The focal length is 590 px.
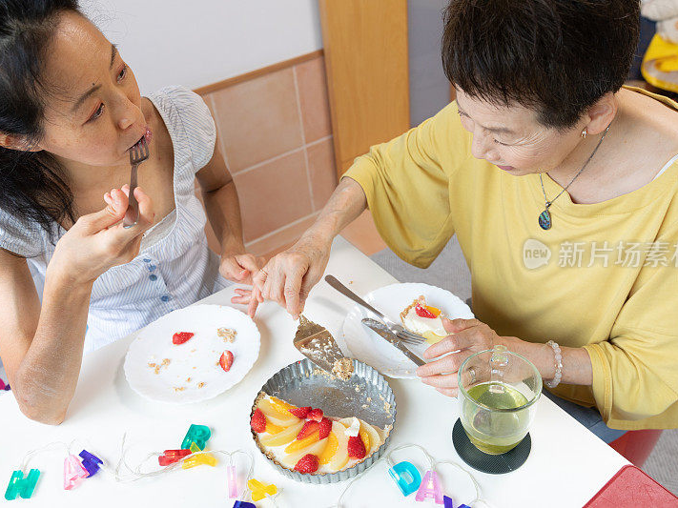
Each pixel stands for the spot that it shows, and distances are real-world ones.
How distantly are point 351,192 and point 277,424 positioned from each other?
2.03 feet

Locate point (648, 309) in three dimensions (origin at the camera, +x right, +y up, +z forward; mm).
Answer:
(538, -96, 1005)

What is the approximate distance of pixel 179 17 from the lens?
204 centimetres

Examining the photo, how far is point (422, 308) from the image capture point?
1.14 meters

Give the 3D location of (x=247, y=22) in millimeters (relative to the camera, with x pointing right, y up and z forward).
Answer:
(-341, 864, 2192)

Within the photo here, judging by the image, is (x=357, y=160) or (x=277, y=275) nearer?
(x=277, y=275)

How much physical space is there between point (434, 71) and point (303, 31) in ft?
2.68

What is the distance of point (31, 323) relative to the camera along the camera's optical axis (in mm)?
1118

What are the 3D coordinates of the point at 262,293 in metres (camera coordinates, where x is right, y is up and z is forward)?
(-0.15, -0.08, 1.16)

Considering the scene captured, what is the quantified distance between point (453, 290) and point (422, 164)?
1197mm

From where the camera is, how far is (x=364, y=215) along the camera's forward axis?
2988 millimetres

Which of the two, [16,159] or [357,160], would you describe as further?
[357,160]

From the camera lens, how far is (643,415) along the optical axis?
1055mm

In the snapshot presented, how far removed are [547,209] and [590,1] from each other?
0.41 m

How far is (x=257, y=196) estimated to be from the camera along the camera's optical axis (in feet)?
8.44

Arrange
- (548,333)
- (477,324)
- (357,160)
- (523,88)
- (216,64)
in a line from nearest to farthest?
(523,88), (477,324), (548,333), (357,160), (216,64)

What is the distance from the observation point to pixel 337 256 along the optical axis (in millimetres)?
1320

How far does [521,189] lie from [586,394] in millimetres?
443

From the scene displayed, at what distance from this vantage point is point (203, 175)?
5.37ft

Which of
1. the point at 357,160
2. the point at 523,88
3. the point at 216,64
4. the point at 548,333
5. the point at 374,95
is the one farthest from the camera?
the point at 374,95

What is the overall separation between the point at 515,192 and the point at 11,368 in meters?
1.01

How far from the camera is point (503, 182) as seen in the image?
118 centimetres

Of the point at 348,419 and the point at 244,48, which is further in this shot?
the point at 244,48
